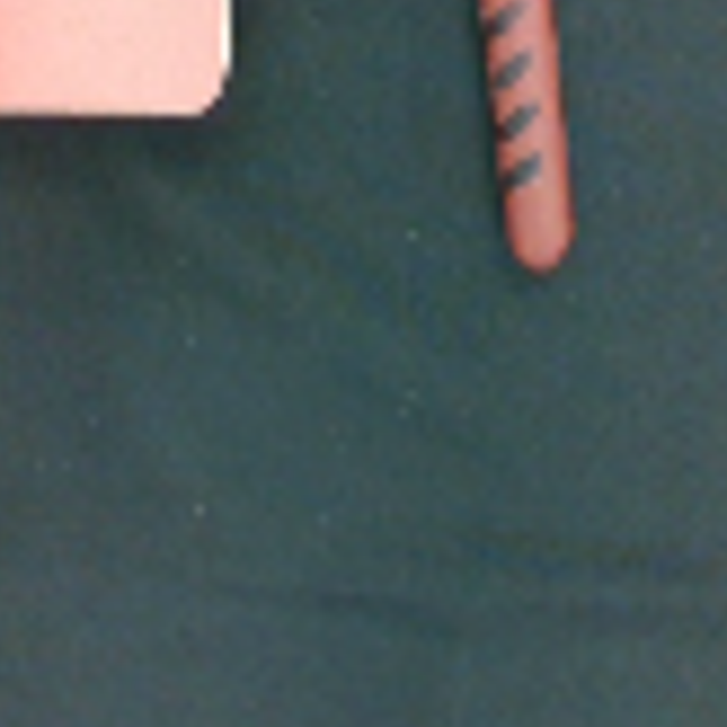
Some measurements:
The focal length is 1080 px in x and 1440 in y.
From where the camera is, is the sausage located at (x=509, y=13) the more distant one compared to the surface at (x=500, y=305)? No
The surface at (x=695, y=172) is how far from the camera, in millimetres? Looks like 329 mm.
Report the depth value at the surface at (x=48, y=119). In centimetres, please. Approximately 32.3 cm.
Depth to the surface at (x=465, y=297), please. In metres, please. 0.342 m, roughly.
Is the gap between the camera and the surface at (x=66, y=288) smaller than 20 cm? No
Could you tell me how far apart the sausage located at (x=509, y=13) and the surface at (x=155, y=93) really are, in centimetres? It's about 9.8 cm.
